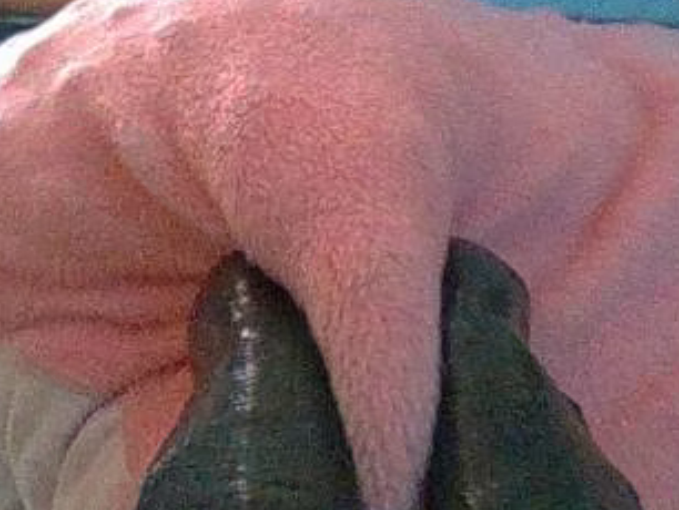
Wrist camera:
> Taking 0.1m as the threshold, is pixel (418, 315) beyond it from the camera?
No.
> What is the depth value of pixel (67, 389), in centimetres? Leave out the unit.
12
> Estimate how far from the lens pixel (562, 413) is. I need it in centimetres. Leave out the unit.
7
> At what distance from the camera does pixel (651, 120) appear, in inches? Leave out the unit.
5
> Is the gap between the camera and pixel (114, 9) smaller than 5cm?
No.
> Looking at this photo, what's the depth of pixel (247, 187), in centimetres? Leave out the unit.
8
